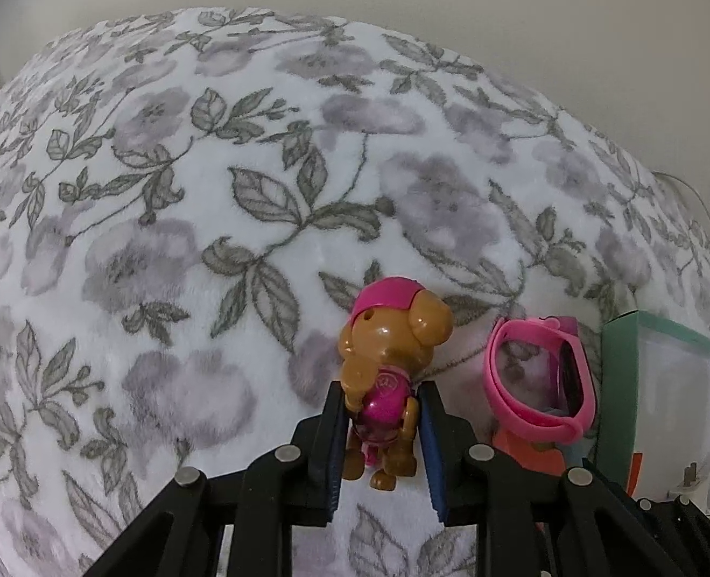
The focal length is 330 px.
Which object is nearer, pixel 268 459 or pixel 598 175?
pixel 268 459

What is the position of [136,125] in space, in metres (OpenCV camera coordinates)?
(-0.157, -0.117, 0.176)

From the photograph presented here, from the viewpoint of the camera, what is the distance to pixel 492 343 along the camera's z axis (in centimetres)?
13.6

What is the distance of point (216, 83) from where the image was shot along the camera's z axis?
7.69 inches

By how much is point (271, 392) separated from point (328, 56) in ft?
0.80

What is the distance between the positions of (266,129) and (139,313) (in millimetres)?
127

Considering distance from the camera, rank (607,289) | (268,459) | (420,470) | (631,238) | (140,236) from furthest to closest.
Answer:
1. (631,238)
2. (607,289)
3. (140,236)
4. (420,470)
5. (268,459)

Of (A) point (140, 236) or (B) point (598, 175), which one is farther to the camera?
(B) point (598, 175)

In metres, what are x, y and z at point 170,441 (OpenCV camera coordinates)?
(-0.083, 0.066, 0.118)

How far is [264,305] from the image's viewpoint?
145 millimetres

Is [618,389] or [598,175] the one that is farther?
[598,175]

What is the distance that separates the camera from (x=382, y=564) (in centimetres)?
10.9

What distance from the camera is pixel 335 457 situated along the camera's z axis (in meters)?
0.08

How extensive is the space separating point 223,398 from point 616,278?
0.813ft

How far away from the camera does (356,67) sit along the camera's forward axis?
213 mm

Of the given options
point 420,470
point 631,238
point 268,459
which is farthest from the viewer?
point 631,238

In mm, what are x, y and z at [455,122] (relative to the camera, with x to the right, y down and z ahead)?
(67, -117, 202)

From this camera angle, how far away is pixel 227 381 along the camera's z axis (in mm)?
131

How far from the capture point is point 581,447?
0.14 meters

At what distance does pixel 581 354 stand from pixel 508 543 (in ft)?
0.35

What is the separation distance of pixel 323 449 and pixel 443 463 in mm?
31

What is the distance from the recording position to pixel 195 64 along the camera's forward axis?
0.20m

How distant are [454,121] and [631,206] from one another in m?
0.18
